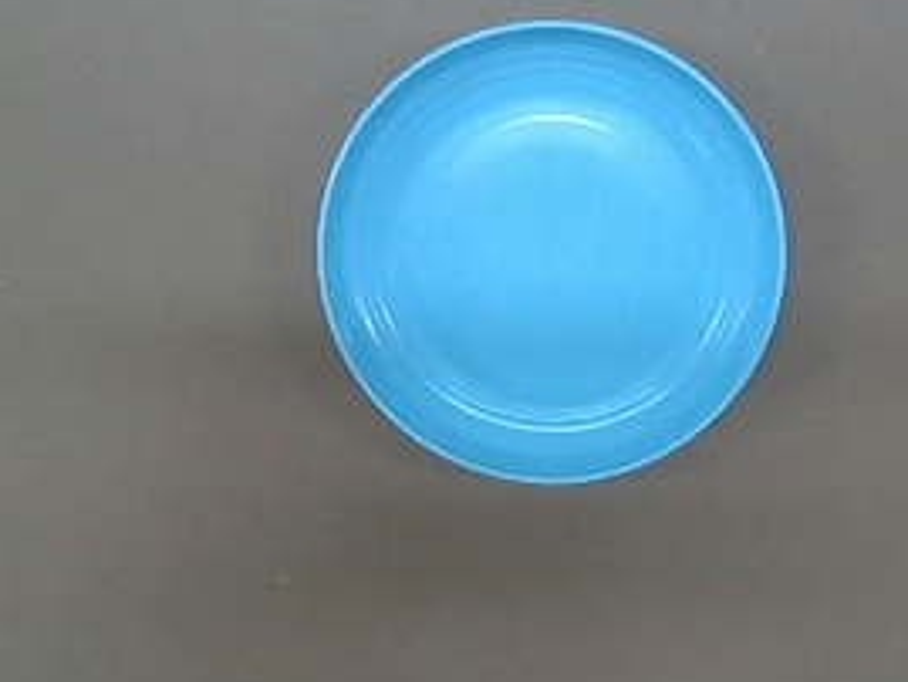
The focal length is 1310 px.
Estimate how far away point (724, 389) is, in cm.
56.7
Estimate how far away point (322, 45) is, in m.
0.559
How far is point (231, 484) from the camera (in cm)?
60.1
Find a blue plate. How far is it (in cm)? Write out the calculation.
Pixel: (551, 241)
Opposite edges: (318, 251), (784, 251)
Size in the image = 784 − 318 = 466 px
Real size ≈ 19.7 cm
Distance = focal length × real size ÷ size in the image = 1310 × 19.7 ÷ 466 = 55.4 cm
